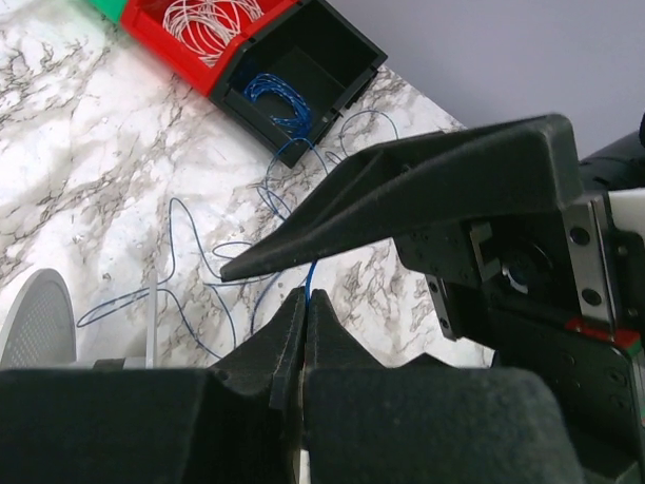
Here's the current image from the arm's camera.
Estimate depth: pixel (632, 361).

about 11.4 cm

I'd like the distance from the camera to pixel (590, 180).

about 15.8 cm

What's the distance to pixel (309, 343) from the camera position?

about 9.3 cm

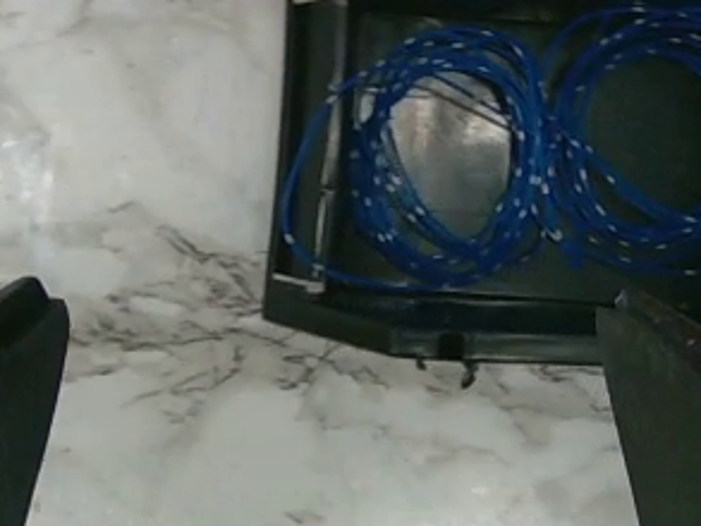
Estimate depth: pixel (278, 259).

about 30.5 cm

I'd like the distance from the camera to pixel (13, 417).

about 13.2 cm

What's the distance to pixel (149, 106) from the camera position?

about 33.5 cm

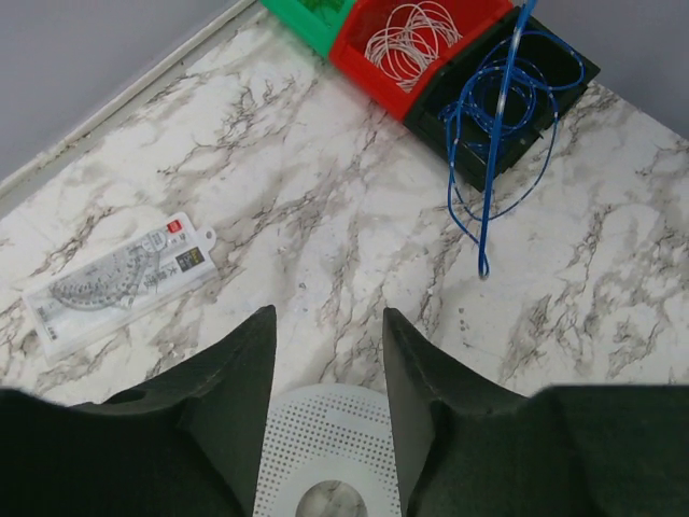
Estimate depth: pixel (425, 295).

about 44.3 cm

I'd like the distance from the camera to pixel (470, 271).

about 45.5 cm

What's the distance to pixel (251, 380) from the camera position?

about 10.3 cm

